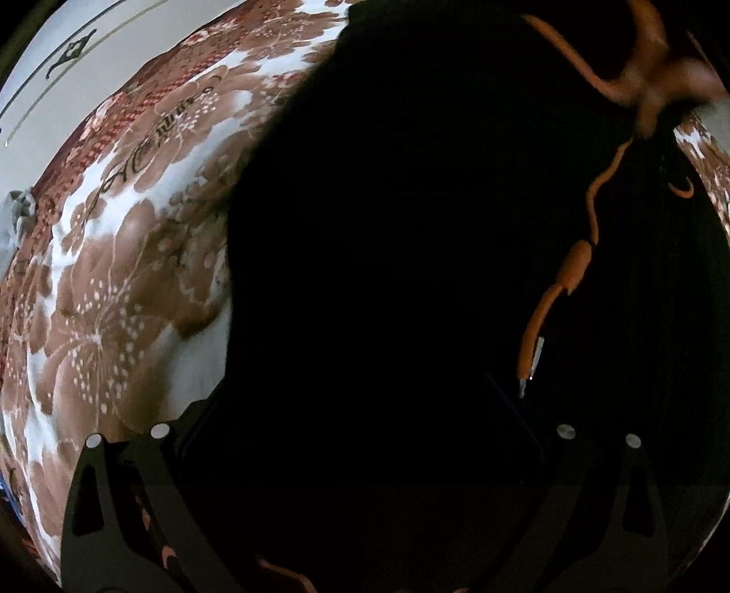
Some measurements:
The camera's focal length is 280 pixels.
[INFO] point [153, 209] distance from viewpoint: 6.2 inches
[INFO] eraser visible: No
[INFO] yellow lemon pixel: Not in frame
